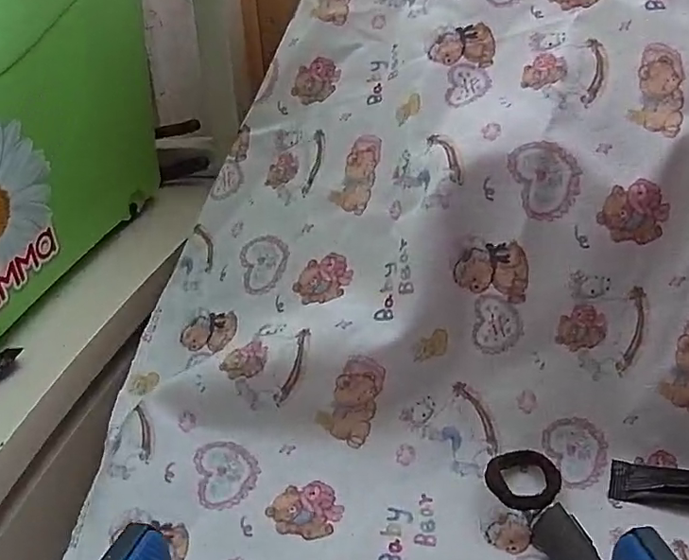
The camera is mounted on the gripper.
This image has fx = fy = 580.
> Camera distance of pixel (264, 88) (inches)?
14.2
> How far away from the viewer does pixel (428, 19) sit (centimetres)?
30.6
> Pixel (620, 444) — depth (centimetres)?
24.9
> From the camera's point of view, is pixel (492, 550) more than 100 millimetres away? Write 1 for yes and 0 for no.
1
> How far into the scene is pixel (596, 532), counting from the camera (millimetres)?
218
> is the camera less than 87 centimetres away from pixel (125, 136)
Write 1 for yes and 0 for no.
1
